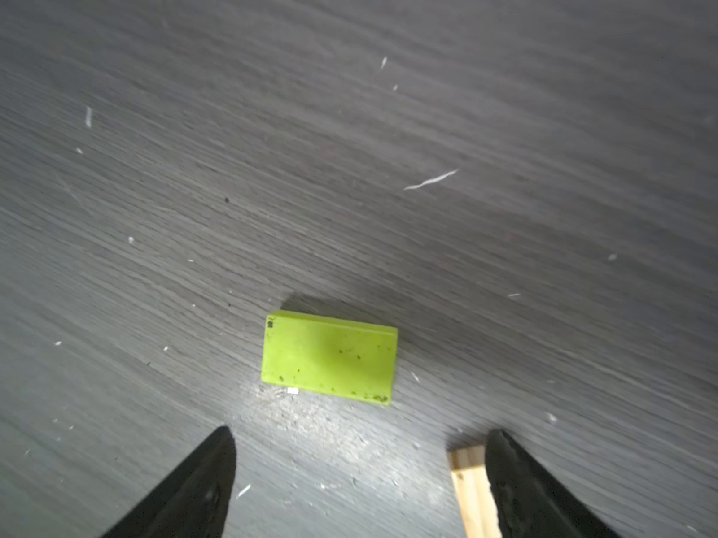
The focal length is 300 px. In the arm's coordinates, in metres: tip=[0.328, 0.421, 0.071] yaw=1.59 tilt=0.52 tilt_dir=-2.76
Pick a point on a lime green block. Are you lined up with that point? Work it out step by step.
Lime green block: pixel (329, 355)
Going straight down, the gripper lands at: (376, 398)
Error right in the image ≈ -0.021 m
Error up in the image ≈ 0.016 m
Image right, in the arm's axes = (cos(yaw), sin(yaw)) = (cos(1.59), sin(1.59)) = (-0.019, 1.000)
Image up, in the arm's axes = (-sin(yaw), cos(yaw)) = (-1.000, -0.019)
Move = error right × image right + error up × image up = -0.021 × (-0.019, 1.000) + 0.016 × (-1.000, -0.019) = (-0.016, -0.021) m
Target = tip + move = (0.328, 0.421) + (-0.016, -0.021) = (0.312, 0.400) m
Distance to move = √((-0.016)² + (-0.021)²) = 0.026 m
Lined up (within 0.02 m)? 0.026 ≥ 0.02, so no
